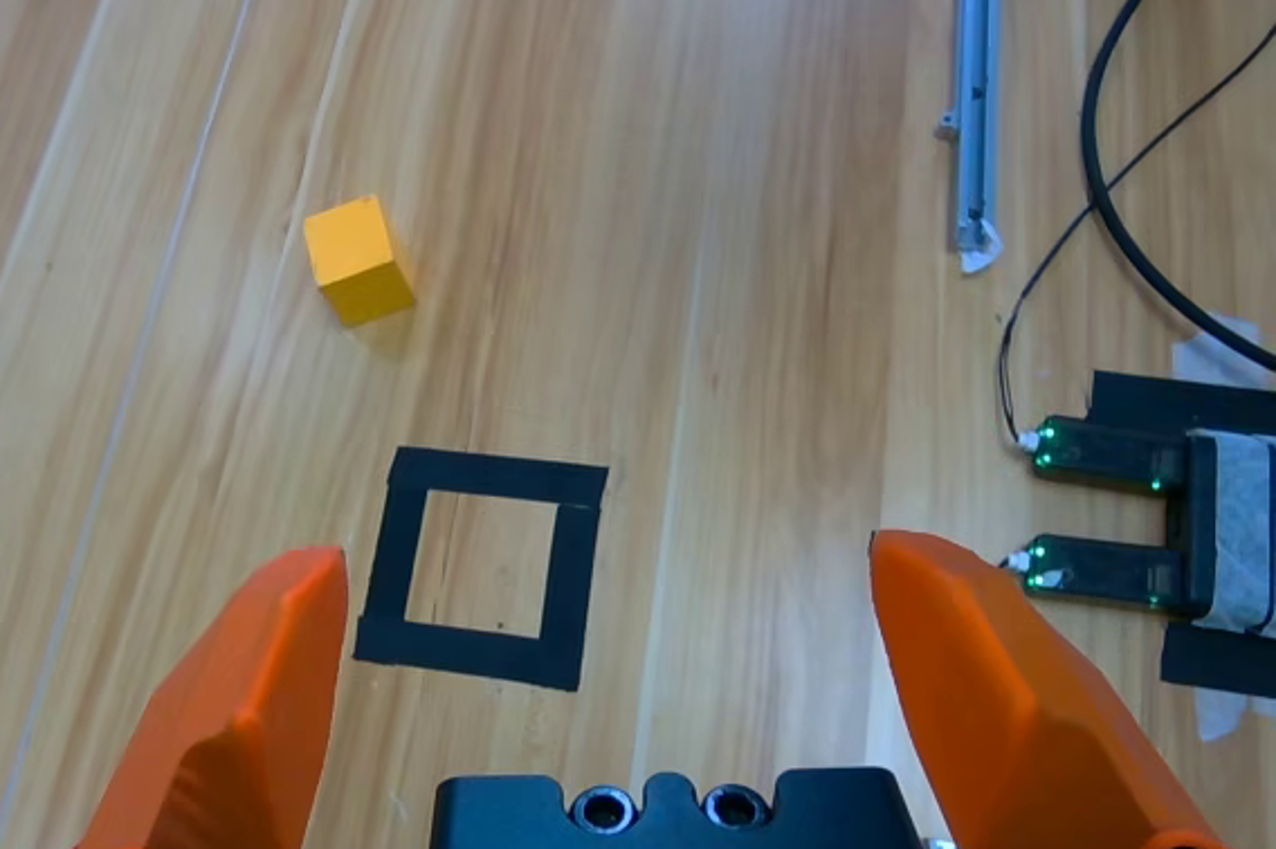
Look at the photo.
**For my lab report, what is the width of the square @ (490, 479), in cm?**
That'd be about 10.0 cm.

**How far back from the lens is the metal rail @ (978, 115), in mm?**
Its depth is about 409 mm.

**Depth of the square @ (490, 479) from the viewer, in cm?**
Looks like 41.0 cm.

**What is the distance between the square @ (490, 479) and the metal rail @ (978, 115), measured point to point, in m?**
About 0.284 m.

